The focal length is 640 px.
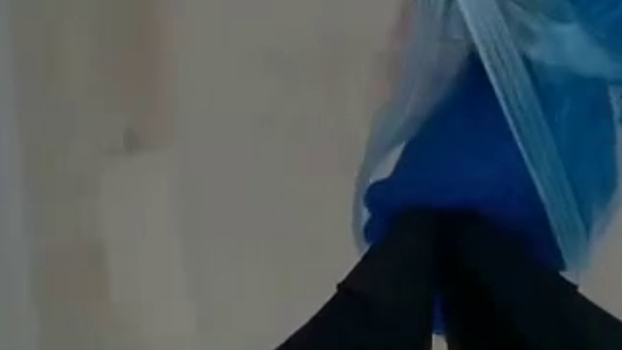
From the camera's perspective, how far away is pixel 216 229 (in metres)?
0.331

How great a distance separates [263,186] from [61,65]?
0.421 ft

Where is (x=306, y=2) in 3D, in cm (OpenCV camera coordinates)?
(-0.2, -8.7, 31.8)

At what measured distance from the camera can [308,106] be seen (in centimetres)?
32.0

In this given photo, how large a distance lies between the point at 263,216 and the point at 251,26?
0.096m

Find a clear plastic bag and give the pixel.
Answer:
[529,24]

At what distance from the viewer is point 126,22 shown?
0.340 m

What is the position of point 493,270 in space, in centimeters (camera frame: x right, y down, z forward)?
(2.3, 1.2, 7.8)

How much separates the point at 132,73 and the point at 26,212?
93 millimetres

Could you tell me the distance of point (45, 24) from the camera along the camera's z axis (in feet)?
1.148

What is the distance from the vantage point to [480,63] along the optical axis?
0.318ft

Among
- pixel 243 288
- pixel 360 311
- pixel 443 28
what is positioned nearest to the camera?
pixel 360 311

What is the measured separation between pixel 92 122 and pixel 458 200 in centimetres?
28.1

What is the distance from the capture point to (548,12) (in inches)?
3.83

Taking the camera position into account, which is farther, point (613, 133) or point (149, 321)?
point (149, 321)

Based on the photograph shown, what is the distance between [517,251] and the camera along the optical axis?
84 mm

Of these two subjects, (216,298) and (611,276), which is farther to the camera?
(216,298)

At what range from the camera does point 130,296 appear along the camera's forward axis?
13.40 inches
